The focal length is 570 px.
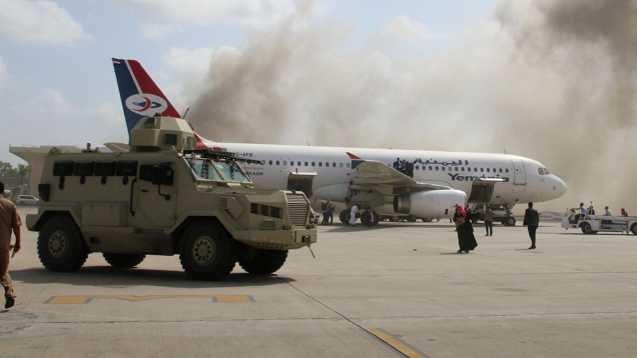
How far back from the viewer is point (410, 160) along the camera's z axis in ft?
97.7

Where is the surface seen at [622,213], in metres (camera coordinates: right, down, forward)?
(16.46, 1.88, 30.77)

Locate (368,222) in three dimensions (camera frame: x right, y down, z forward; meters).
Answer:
(2.50, 2.19, 28.30)

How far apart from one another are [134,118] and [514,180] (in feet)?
65.4

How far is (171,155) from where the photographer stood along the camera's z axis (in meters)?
9.73

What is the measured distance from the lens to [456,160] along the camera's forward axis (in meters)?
30.5

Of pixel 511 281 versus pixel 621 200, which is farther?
pixel 621 200

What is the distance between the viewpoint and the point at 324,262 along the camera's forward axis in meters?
12.9

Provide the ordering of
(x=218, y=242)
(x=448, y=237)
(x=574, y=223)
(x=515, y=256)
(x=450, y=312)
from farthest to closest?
(x=574, y=223) > (x=448, y=237) > (x=515, y=256) > (x=218, y=242) > (x=450, y=312)

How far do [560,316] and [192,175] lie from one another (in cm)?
594

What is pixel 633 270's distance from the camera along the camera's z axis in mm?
12008

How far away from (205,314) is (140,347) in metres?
1.54

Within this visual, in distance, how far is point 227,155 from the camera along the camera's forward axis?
1062 centimetres

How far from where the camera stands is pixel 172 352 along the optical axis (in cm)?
505

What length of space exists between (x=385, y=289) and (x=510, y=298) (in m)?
1.90

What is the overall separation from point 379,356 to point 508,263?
9009 millimetres

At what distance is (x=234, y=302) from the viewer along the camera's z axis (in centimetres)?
757

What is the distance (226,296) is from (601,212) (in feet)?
179

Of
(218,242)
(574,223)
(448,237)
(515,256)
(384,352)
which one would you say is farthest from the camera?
(574,223)

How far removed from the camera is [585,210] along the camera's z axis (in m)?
30.2

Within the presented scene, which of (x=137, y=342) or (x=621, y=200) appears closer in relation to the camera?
(x=137, y=342)

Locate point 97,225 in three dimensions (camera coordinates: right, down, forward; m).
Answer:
(-3.85, 0.80, 9.88)
